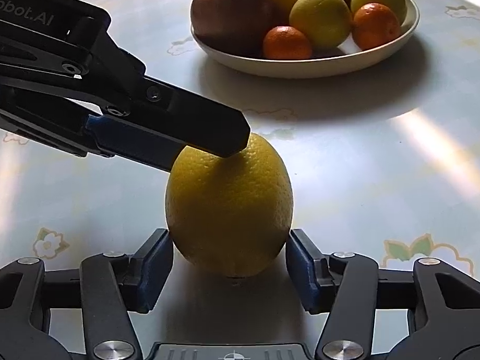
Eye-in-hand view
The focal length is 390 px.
Packing a shelf left to right in the order shown in the photo, does the orange at column 376, row 26 go in after or before the lemon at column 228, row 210?
1: before
2: after
2
If the robot finishes with the lemon and moves on to the orange at column 376, row 26, is its sideways motion in the image to the right or left?
1: right
2: left
1
Does the left side of the frame lie nearer to the beige shallow fruit bowl at column 347, row 59 than the right side does?
1: yes
2: no
2
Would the beige shallow fruit bowl at column 347, row 59 have to move rightward in the picture to reach its centre?
1: no
2: yes
1
If the lemon gets picked up only if it is not farther from the camera than the orange at column 376, row 26, does the lemon get picked up?
1: no
2: yes
2
